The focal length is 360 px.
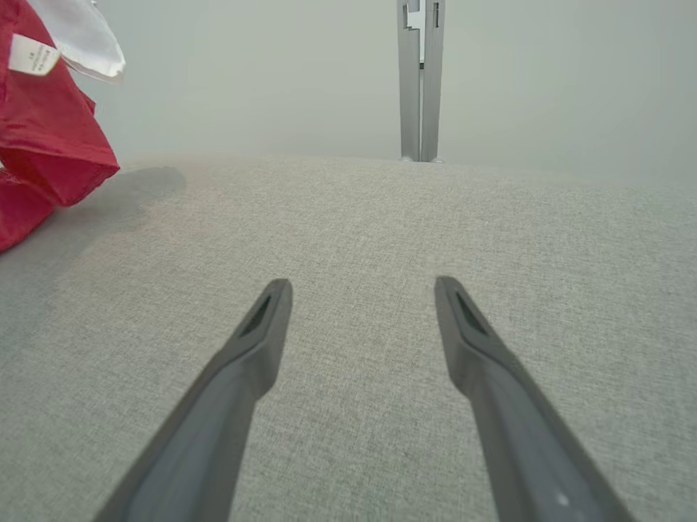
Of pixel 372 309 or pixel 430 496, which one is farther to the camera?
pixel 372 309

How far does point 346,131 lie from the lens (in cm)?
76.2

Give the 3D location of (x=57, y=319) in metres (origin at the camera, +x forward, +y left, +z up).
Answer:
(0.251, 0.208, -0.042)

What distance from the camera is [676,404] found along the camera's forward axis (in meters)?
0.16

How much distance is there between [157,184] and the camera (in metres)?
0.42

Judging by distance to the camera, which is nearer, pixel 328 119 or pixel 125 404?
pixel 125 404

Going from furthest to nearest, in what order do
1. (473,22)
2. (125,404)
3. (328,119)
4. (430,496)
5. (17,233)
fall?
(328,119), (473,22), (17,233), (125,404), (430,496)

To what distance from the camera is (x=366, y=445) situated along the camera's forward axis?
16.1 centimetres

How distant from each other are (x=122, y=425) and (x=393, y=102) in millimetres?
674

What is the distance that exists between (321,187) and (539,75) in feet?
1.53

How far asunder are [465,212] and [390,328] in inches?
5.52

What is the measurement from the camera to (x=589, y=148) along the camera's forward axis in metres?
0.62

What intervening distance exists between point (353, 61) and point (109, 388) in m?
0.67

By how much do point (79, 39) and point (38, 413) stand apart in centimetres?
30.5

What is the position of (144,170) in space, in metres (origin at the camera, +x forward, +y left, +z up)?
(0.476, 0.274, 0.122)

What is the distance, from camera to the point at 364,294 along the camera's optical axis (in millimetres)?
231

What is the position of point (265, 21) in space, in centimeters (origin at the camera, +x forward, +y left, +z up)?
(68.2, 16.0, 46.3)

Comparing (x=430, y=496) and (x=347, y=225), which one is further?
(x=347, y=225)

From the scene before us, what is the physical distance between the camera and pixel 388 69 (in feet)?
2.17

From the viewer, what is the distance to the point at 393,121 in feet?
2.35

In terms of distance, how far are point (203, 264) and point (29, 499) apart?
16.5 centimetres

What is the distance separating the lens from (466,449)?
155 mm

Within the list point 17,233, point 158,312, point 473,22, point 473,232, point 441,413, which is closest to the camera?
point 441,413
